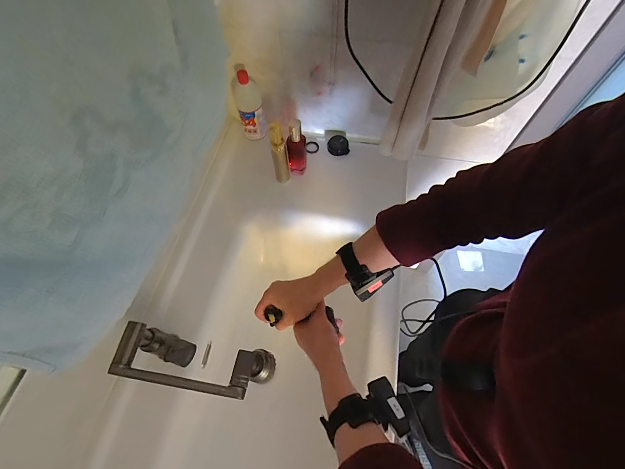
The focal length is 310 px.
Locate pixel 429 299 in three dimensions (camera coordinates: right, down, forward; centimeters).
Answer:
(30.5, 16.8, 79.7)

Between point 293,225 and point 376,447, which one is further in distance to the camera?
point 293,225

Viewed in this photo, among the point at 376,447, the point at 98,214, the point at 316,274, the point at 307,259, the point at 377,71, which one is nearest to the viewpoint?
the point at 98,214

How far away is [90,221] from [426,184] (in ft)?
2.803

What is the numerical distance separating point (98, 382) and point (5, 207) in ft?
1.475

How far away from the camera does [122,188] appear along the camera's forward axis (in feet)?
0.986

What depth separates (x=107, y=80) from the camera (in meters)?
0.263

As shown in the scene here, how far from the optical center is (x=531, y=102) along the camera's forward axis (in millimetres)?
669

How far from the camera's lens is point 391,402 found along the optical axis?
38.3 cm

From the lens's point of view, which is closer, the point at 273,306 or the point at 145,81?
the point at 145,81

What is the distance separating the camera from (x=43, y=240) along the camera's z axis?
239mm

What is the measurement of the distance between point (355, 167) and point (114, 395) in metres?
0.723

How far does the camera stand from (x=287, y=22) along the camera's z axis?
2.012 ft

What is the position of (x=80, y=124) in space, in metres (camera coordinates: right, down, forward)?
(-0.188, -0.089, 0.249)

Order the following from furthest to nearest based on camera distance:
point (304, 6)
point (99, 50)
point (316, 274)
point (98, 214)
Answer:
point (304, 6)
point (316, 274)
point (98, 214)
point (99, 50)

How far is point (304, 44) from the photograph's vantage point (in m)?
0.646

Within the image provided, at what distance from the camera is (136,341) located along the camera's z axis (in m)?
0.459

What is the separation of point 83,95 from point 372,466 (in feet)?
1.375

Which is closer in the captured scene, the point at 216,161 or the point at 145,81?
the point at 145,81

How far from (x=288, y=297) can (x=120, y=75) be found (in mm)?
345

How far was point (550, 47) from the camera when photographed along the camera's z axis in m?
0.579

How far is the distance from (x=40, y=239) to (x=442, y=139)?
0.798 meters

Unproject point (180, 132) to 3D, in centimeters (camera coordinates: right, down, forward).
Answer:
(-14.9, -11.6, 34.8)
